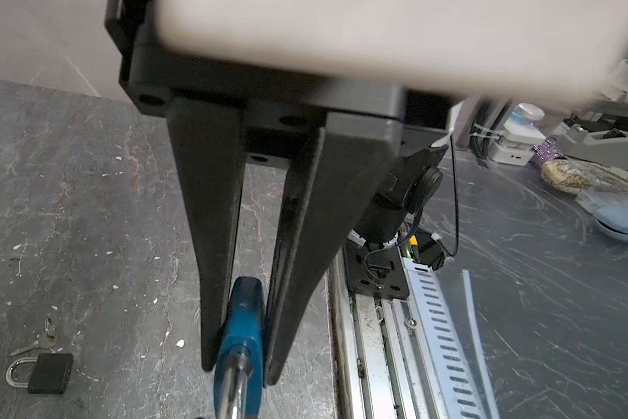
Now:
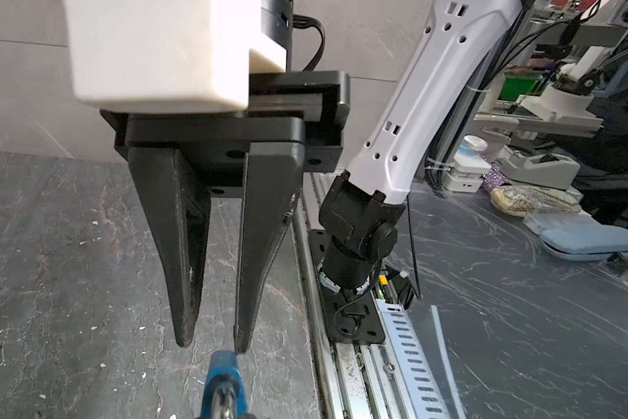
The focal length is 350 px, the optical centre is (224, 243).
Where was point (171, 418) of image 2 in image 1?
[179, 342]
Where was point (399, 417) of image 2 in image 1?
[416, 371]
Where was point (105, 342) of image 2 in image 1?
[119, 267]
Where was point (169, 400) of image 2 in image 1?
[179, 326]
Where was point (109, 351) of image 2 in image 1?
[123, 275]
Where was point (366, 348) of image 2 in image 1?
[387, 302]
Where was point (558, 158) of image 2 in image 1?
[626, 134]
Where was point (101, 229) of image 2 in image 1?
[124, 164]
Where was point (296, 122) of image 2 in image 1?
moved
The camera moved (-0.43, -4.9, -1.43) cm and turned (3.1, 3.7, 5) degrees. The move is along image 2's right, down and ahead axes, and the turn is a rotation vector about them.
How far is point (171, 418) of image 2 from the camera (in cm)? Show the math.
Match in image 1: (179, 342)
Lens distortion: small, but non-square pixels can throw off triangulation
Depth ≈ 34.9 cm
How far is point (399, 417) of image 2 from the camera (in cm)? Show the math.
Match in image 1: (416, 371)
Lens distortion: small, but non-square pixels can throw off triangulation
Depth ≈ 36.5 cm
